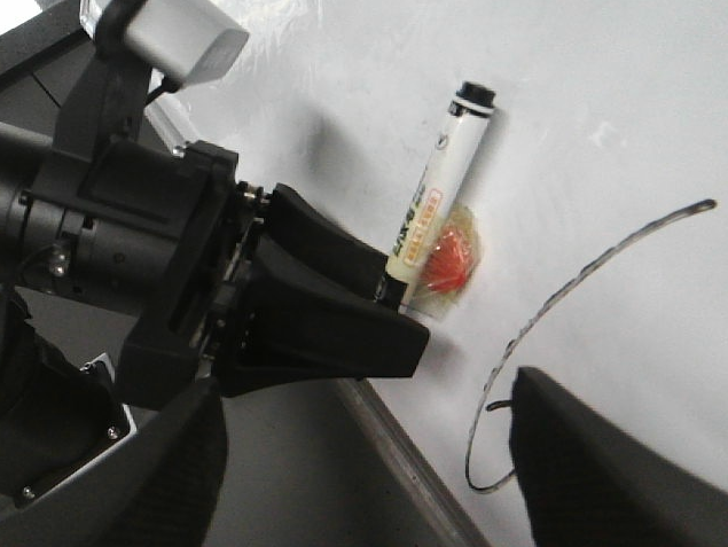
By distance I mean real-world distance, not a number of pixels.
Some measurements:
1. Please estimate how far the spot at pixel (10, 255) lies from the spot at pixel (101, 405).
268 millimetres.
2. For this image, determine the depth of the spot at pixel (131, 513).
72 millimetres.
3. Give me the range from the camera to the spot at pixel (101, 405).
422 millimetres.
